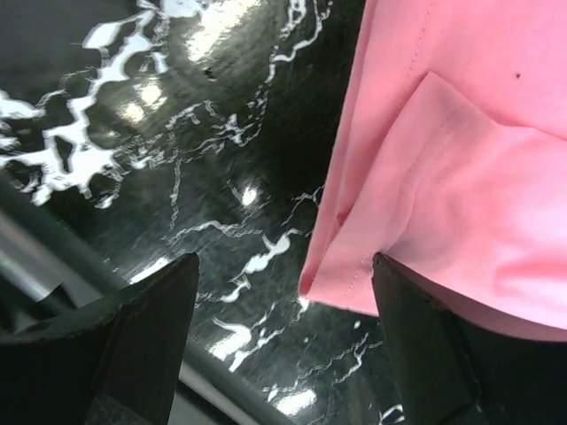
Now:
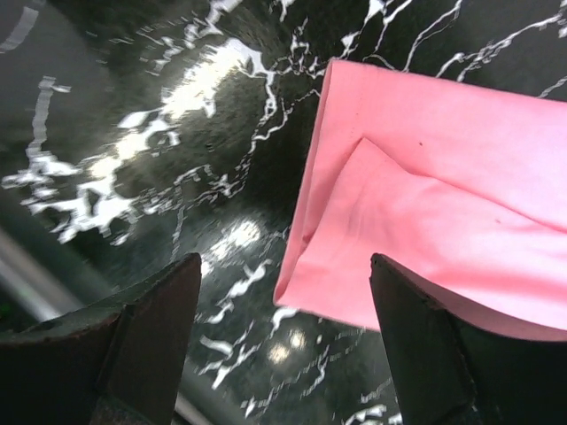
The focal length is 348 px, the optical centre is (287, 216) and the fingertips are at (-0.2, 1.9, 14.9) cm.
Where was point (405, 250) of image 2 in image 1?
[476, 231]
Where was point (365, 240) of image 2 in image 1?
[420, 220]
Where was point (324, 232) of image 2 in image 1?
[364, 210]
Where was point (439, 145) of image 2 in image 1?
[547, 76]
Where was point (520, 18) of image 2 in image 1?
out of view
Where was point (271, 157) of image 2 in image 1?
[298, 86]
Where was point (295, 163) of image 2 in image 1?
[333, 95]
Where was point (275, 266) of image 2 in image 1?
[302, 236]
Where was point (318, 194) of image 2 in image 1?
[359, 156]
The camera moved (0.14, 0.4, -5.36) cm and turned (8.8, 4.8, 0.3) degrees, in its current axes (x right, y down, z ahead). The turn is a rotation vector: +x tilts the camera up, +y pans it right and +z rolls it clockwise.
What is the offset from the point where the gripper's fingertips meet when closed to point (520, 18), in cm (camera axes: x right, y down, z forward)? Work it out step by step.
Same point in image 1: out of view, so can't triangulate
Estimated depth: about 17.7 cm
Right of the camera: about 12.0 cm
Down from the camera: about -10.2 cm
Offset = (right, down, depth) - fingertips = (12.0, -10.2, 17.7) - (-0.2, 1.9, 14.9) = (12.2, -12.1, 2.8) cm
Between the fingers? no
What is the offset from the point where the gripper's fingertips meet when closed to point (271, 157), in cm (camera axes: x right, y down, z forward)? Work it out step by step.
Same point in image 1: (298, 86)
Lens distortion: small
With the camera's turn undone = (298, 86) rotated by (-8.8, -4.8, -0.3) degrees = (268, 144)
Parallax in y = 144 - 157 = -13 px
Pixels from centre = 144 - 216 = -72 px
Depth = (focal length * move down - pixels from centre * move ahead) / parallax = (348 * 0.4 - (-72) * (-5.36)) / (-13) = (139.2 - 385.92) / (-13) = -246.72 / (-13) = 19.0 cm
Right of the camera = (x - centre x) * depth / focal length = (271 - 287) * 19.0 / 348 = -0.9 cm
Down from the camera = (y - centre y) * depth / focal length = (157 - 216) * 19.0 / 348 = -3.2 cm
Offset = (right, down, depth) - fingertips = (-0.9, -3.2, 19.0) - (-0.2, 1.9, 14.9) = (-0.7, -5.1, 4.1) cm
Between the fingers? no
